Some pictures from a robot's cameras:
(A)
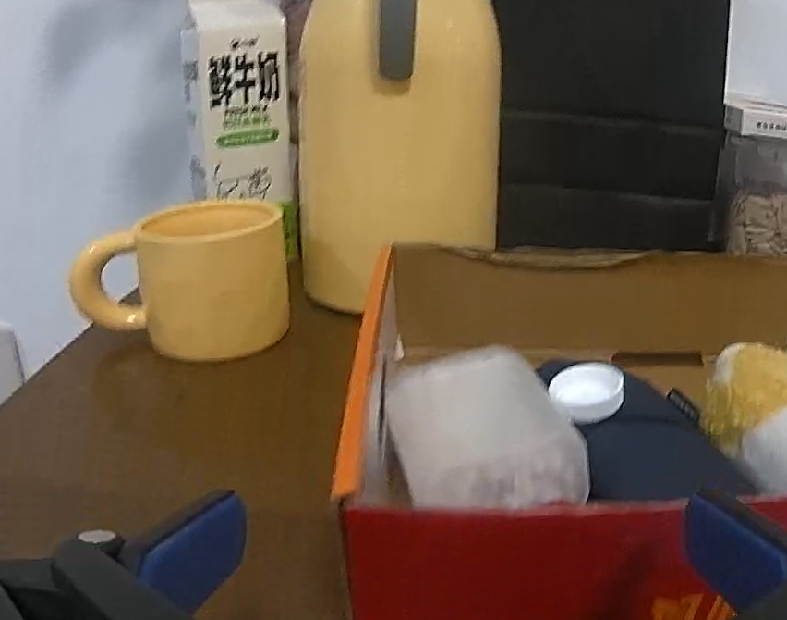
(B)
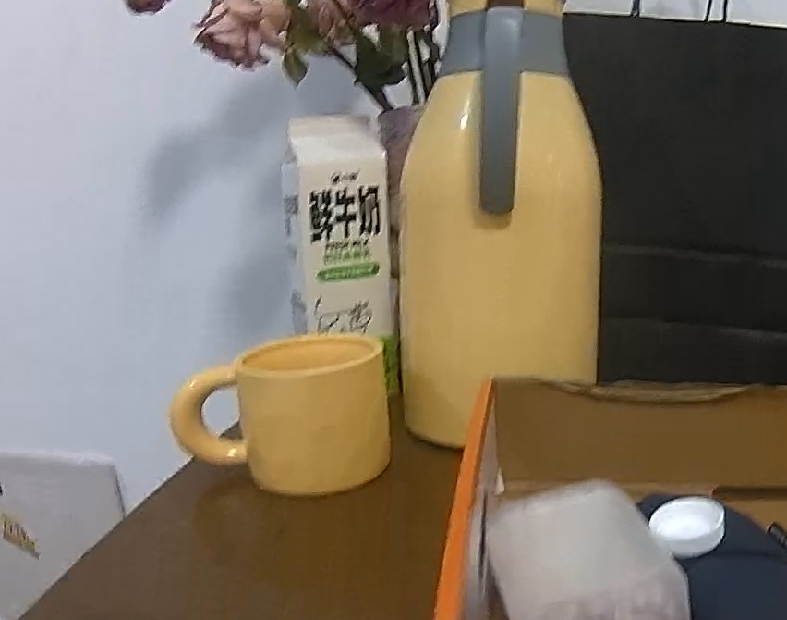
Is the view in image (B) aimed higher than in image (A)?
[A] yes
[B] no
[A]

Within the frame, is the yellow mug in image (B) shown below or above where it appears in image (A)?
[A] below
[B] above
[A]

